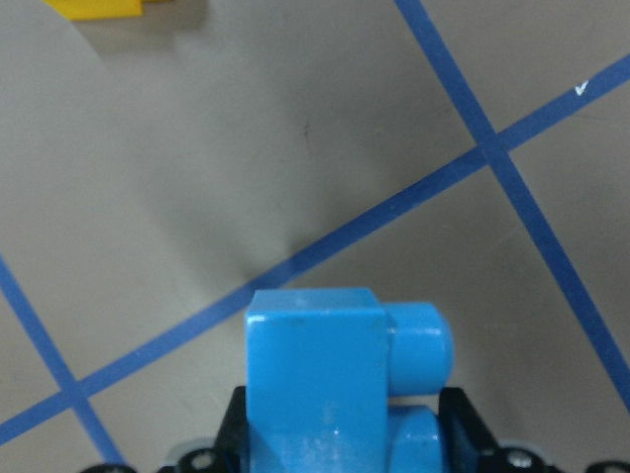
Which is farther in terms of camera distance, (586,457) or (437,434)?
(586,457)

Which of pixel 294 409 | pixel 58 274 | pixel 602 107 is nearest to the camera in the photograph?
pixel 294 409

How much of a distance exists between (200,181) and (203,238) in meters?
0.027

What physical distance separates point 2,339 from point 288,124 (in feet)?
0.592

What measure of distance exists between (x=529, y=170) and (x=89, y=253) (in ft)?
0.704

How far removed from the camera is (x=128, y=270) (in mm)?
231

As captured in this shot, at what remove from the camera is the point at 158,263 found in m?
0.230

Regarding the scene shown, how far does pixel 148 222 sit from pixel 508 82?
7.15 inches

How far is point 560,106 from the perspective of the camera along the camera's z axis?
0.213 meters

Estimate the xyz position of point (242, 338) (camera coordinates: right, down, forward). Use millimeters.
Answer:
(-35, 50, 230)

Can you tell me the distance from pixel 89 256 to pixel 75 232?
0.013 metres

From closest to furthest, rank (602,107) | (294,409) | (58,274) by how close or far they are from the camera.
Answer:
(294,409), (602,107), (58,274)

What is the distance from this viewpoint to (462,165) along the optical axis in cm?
21.8

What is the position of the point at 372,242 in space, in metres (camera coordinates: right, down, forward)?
(0.027, 0.003, 0.223)

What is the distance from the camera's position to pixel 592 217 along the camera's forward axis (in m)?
0.216

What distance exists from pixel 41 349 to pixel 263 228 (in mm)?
129

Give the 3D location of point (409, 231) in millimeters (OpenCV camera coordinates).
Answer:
(45, -2, 221)

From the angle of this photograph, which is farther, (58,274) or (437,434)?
(58,274)

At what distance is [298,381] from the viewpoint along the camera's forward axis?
13.4cm

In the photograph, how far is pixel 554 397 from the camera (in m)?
0.222

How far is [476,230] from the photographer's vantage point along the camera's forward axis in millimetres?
219

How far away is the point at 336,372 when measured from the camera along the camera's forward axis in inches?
5.28
